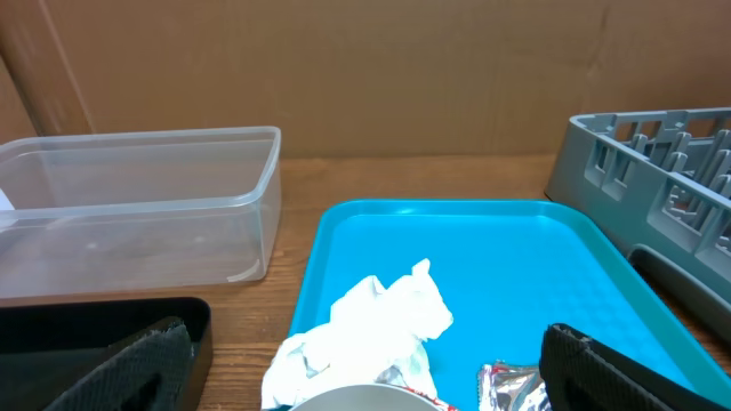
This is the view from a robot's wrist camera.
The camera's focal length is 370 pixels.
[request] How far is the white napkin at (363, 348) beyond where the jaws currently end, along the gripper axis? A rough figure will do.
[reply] The white napkin: 103 mm.
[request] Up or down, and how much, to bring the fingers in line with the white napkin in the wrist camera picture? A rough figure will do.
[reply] Estimate: 115 mm down.
